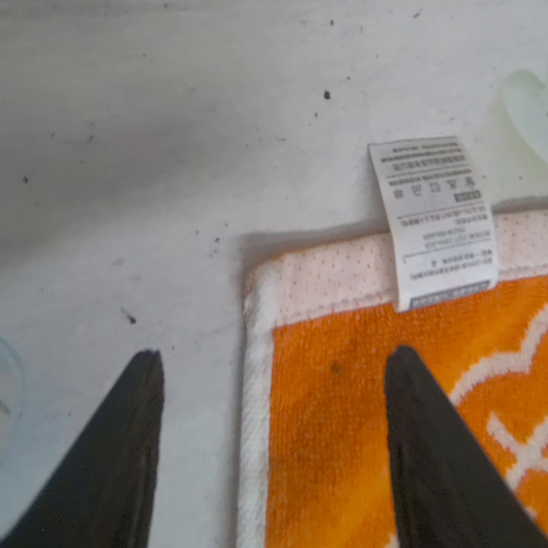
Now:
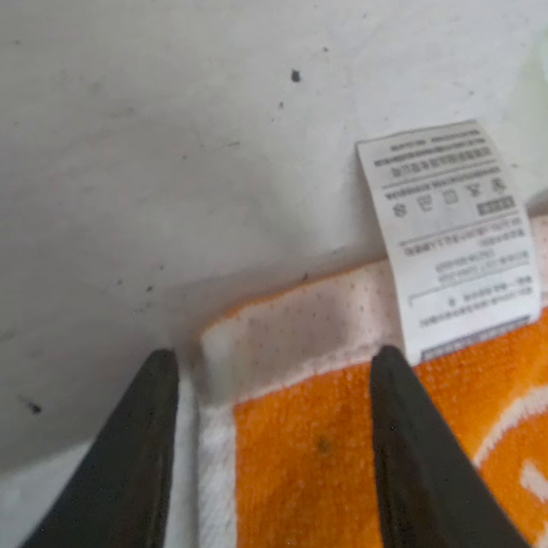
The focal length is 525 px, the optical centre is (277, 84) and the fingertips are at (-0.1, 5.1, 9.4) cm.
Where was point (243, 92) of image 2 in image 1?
[290, 103]
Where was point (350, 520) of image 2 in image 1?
[352, 421]
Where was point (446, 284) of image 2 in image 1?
[430, 250]
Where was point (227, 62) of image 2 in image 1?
[281, 81]
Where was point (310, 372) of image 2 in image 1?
[328, 310]
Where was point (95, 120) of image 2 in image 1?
[189, 114]
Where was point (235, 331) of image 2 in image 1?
[278, 270]
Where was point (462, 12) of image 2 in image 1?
[446, 59]
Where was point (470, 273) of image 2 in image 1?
[447, 243]
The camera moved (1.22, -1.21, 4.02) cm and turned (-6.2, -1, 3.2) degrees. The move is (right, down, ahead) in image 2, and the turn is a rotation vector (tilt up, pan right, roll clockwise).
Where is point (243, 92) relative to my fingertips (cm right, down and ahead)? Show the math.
Same point in image 1: (290, 103)
Lens distortion: small
Without the rotation = (290, 103) rotated by (6.2, 1, -3.2) degrees = (299, 45)
Shift in x = 299 - 243 = 56 px
Pixels from centre = 299 - 277 = 22 px
Depth = (focal length * move right - pixels from centre * move ahead) / shift = (525 * 1.22 - 22 * 4.02) / 56 = (640.5 - 88.44) / 56 = 552.06 / 56 = 9.9 cm
Right of the camera = (x - centre x) * depth / focal length = (243 - 277) * 9.9 / 525 = -0.6 cm
Down from the camera = (y - centre y) * depth / focal length = (92 - 84) * 9.9 / 525 = 0.2 cm
From the fingertips = (right, down, depth) - fingertips = (-0.6, 0.2, 9.9) - (-0.1, 5.1, 9.4) = (-0.5, -4.9, 0.5) cm
Between the fingers? no
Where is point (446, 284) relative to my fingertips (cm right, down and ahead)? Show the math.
Same point in image 1: (430, 250)
Lens distortion: small
Without the rotation = (430, 250) rotated by (6.2, 1, -3.2) degrees = (443, 181)
Shift in y = 181 - 284 = -103 px
Pixels from centre = 181 - 84 = 97 px
Depth = (focal length * move down - pixels from centre * move ahead) / shift = (525 * (-1.21) - 97 * 4.02) / (-103) = (-635.25 - 389.94) / (-103) = -1025.19 / (-103) = 10.0 cm
Right of the camera: about 3.2 cm
Down from the camera: about 3.6 cm
From the fingertips = (right, down, depth) - fingertips = (3.2, 3.6, 10.0) - (-0.1, 5.1, 9.4) = (3.3, -1.5, 0.6) cm
Between the fingers? maybe
